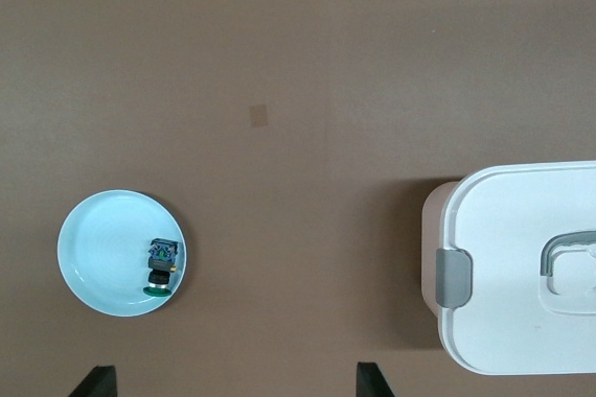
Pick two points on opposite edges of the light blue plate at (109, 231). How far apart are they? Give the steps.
True size ≈ 18.3 cm
Opposite edges: (122, 190), (122, 316)
Size in pixels = 316 − 190 = 126 px
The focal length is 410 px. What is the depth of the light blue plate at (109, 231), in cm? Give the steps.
Distance from the camera = focal length × true size ÷ size in pixels = 410 × 18.3 ÷ 126 = 59.5 cm
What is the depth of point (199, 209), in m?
0.584
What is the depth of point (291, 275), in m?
0.594
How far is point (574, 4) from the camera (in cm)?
54.0
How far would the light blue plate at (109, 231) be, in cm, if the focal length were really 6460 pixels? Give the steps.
Distance from the camera = focal length × true size ÷ size in pixels = 6460 × 18.3 ÷ 126 = 938.2 cm
